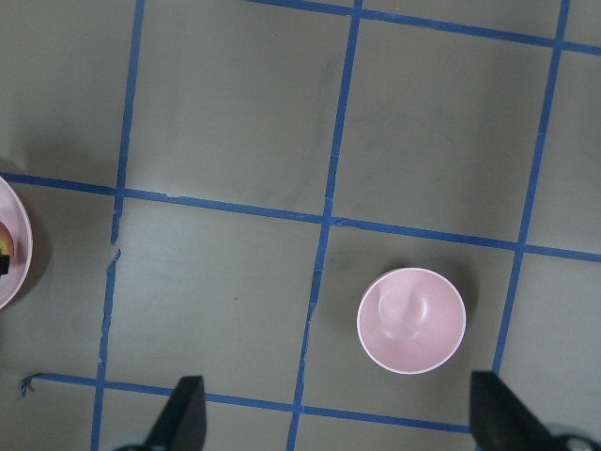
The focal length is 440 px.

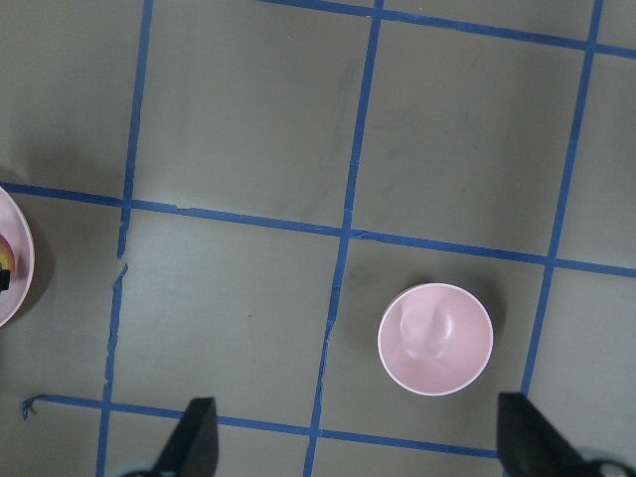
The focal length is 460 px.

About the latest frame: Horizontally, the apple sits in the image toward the left.
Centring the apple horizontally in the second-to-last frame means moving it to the right.
